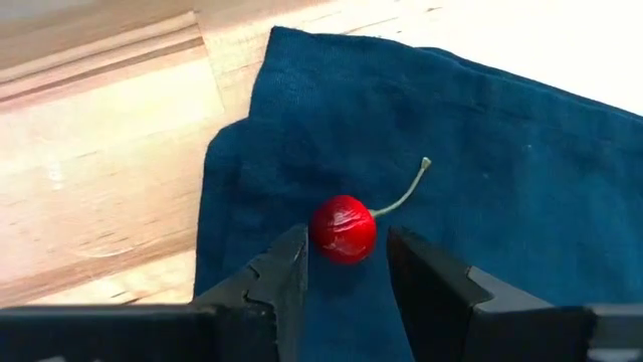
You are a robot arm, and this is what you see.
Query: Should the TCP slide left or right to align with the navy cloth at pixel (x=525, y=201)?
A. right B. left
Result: A
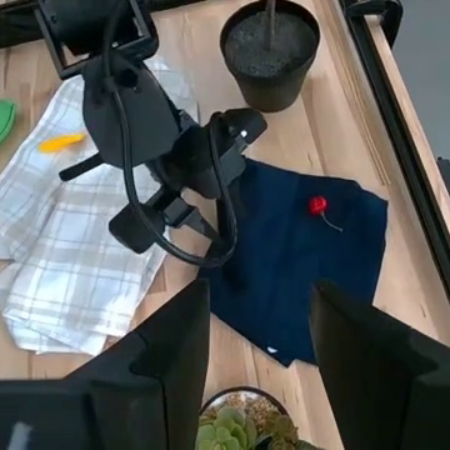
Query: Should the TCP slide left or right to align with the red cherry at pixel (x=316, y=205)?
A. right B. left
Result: A
